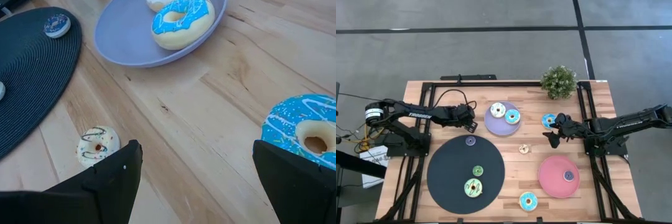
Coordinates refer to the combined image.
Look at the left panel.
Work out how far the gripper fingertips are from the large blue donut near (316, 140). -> Approximately 12.1 centimetres.
